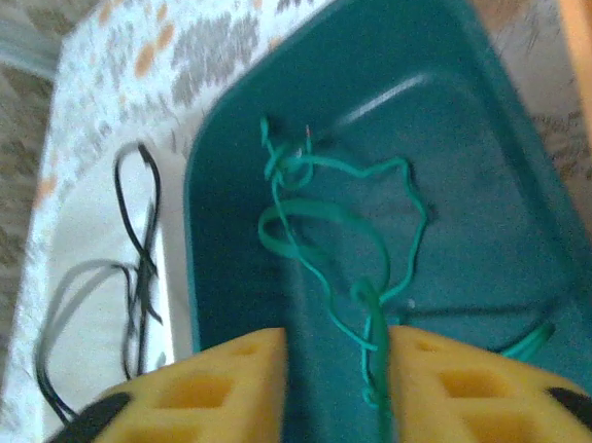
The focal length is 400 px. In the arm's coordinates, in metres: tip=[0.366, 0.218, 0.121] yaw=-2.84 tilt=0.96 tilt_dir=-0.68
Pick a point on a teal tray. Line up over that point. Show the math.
Teal tray: pixel (221, 258)
Going straight down, the gripper lands at: (485, 335)
Offset right in the image ≈ -0.112 m
Offset up in the image ≈ 0.039 m
Image right, in the arm's axes = (cos(yaw), sin(yaw)) = (cos(-2.84), sin(-2.84)) = (-0.955, -0.297)
Image up, in the arm's axes = (-sin(yaw), cos(yaw)) = (0.297, -0.955)
Move = offset right × image right + offset up × image up = -0.112 × (-0.955, -0.297) + 0.039 × (0.297, -0.955) = (0.119, -0.004) m
Goal = tip + move = (0.366, 0.218) + (0.119, -0.004) = (0.485, 0.214) m
Distance to move = √(0.119² + (-0.004)²) = 0.119 m
Already lined up (within 0.02 m)? 0.119 ≥ 0.02, so no
